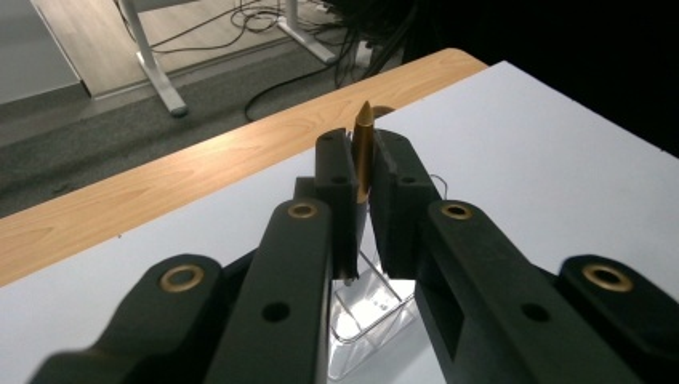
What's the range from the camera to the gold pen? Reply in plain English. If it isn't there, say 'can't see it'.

Depth: 4.5in.

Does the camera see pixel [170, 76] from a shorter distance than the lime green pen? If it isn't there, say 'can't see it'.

can't see it

